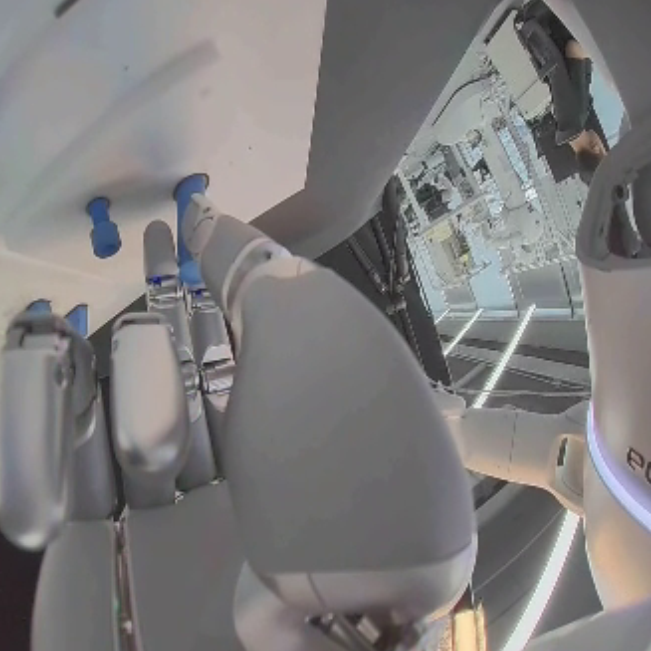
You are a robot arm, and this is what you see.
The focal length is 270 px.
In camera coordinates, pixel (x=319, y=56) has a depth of 10.5 centimetres.
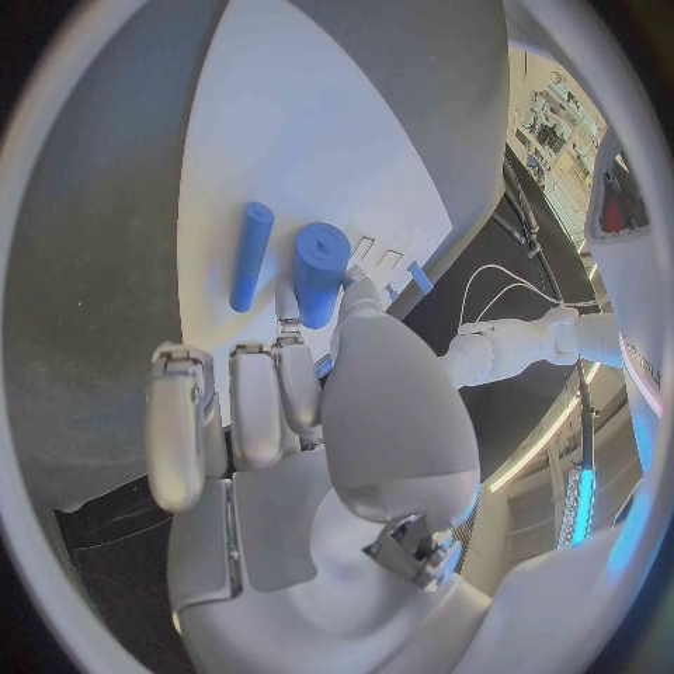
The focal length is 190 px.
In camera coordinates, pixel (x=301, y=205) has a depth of 9.2 centimetres.
